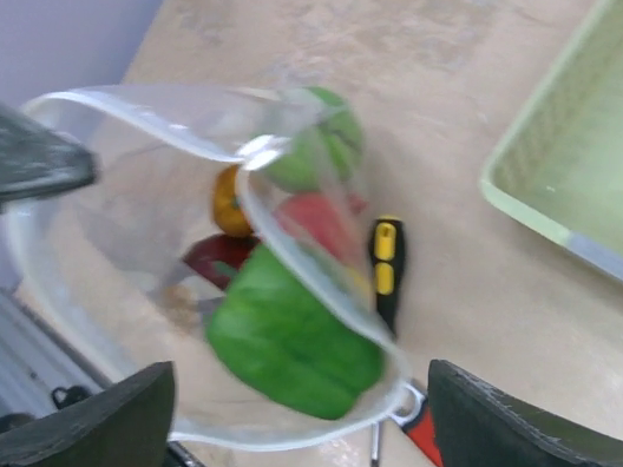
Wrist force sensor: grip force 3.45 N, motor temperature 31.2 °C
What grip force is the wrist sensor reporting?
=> 3.45 N
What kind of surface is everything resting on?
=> It is all on a beige, mottled surface that looks a bit like stone.
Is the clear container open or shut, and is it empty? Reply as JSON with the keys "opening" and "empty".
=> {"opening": "open", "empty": false}
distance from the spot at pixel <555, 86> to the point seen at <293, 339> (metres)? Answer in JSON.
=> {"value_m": 0.236}
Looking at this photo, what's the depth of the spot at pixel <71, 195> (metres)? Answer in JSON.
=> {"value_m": 0.209}
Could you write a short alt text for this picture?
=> A robot gripper's view of a clear container holding colorful produce-like items, with a screwdriver-like handle and a pale green bin nearby.
